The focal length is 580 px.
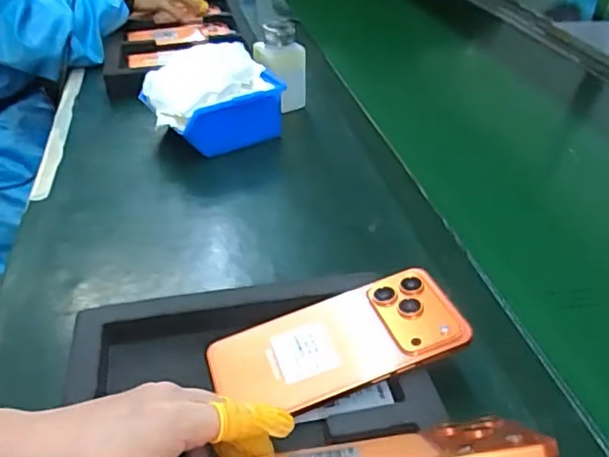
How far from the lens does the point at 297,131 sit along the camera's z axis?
71.2cm

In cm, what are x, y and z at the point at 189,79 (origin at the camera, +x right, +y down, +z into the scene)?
(-13.1, -16.9, 65.9)

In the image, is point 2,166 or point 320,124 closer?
point 320,124

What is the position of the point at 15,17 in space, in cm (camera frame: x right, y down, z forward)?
(-37.8, -27.7, 75.8)

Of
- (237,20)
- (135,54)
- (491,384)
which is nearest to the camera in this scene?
(491,384)

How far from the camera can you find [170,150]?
669 millimetres

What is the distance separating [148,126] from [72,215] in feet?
0.679

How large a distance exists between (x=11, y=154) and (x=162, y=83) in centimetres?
38.2

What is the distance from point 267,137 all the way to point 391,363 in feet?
1.271

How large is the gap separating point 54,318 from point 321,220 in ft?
0.811

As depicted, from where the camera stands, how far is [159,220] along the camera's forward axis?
55.6 cm

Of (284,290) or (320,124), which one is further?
(320,124)

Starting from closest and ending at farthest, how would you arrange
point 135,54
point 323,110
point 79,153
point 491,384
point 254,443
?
point 254,443, point 491,384, point 79,153, point 323,110, point 135,54

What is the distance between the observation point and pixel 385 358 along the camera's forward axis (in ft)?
1.182

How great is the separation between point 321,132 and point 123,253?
298mm

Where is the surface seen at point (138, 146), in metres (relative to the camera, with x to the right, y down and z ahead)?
(-0.195, -0.097, 0.684)

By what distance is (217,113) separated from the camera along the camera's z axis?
0.617 m

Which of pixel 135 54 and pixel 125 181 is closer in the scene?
pixel 125 181

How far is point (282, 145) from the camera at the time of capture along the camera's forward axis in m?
0.683

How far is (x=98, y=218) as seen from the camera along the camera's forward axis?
1.823 ft

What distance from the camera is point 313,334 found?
1.262 feet

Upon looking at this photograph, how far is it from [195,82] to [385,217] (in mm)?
270

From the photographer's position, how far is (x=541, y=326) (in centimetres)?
60.7
